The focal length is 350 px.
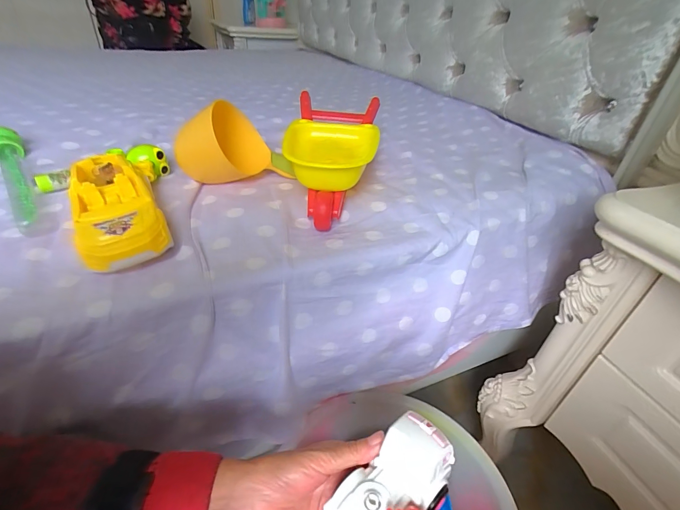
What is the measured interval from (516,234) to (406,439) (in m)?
0.376

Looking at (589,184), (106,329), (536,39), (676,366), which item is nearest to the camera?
(106,329)

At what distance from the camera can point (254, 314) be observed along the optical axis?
1.312 ft

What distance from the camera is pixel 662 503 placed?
42.4 cm

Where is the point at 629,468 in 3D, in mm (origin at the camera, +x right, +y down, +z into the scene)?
(377, 278, 454)

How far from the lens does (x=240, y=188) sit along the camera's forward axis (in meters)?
0.526

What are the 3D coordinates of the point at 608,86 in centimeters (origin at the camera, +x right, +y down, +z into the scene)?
(44.7, -28.1, 58.1)

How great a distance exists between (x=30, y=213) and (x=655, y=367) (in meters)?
0.736

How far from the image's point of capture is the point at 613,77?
22.27 inches

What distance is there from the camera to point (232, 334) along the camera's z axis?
394 mm

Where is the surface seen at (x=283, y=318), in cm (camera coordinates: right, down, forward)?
(-6.8, 7.6, 41.8)

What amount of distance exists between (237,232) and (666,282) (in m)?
0.485

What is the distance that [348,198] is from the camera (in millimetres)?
520

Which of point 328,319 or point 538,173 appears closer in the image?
point 328,319

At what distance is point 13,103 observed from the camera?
72.7cm

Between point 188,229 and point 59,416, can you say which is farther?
point 188,229

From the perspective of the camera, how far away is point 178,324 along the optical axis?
1.188 ft

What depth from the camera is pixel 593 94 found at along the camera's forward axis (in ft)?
1.991

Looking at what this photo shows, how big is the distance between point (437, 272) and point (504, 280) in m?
0.125

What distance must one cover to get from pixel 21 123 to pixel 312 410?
0.717 m

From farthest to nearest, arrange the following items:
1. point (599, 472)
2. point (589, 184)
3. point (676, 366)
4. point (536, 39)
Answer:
point (536, 39) → point (589, 184) → point (599, 472) → point (676, 366)

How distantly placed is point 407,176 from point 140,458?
504 millimetres

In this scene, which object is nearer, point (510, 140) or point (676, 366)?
point (676, 366)
